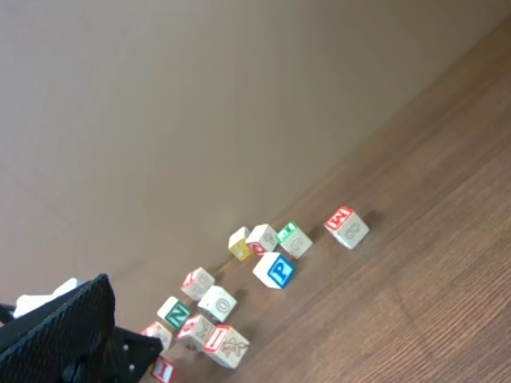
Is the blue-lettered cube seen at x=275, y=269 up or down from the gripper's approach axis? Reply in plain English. For pointing at the blue-lettered cube seen at x=275, y=269, the required vertical shift in gripper coordinates is down.
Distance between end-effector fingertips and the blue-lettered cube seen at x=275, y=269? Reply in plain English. Distance from the claw tips to the blue-lettered cube seen at x=275, y=269 is estimated at 41.1 cm.
